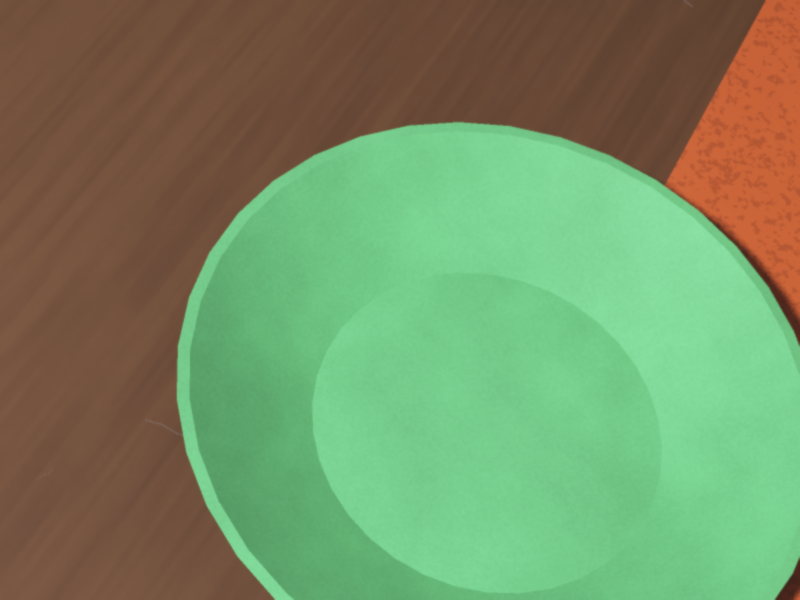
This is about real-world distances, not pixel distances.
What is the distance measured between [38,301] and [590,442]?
149mm

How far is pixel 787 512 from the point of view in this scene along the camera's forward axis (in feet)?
1.453

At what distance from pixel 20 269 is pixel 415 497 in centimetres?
12.0

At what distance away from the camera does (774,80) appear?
0.548m

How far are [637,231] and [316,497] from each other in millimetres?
119

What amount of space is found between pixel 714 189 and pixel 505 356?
93 millimetres

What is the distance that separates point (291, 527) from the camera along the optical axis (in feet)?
1.393

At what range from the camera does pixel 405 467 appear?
1.475 ft

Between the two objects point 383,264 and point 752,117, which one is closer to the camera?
point 383,264

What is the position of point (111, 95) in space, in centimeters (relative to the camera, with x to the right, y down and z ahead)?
(-8.1, -5.8, 50.0)

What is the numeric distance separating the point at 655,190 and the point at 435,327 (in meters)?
0.072

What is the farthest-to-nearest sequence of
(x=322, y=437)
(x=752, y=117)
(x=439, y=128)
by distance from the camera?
1. (x=752, y=117)
2. (x=439, y=128)
3. (x=322, y=437)

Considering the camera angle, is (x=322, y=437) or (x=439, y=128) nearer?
(x=322, y=437)

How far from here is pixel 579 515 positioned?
0.452 meters

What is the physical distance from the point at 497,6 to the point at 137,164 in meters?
0.128

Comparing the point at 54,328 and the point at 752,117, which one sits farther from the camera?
the point at 752,117

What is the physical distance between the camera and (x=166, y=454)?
0.445m

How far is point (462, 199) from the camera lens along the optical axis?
485 mm

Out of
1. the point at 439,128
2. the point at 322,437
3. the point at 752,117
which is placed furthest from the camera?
the point at 752,117

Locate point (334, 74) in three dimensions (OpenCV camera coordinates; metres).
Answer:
(-0.019, -0.066, 0.519)

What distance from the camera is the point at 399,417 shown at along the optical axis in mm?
457

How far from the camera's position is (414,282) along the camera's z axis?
1.572 feet

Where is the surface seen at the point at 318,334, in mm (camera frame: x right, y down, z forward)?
(-21, 9, 463)
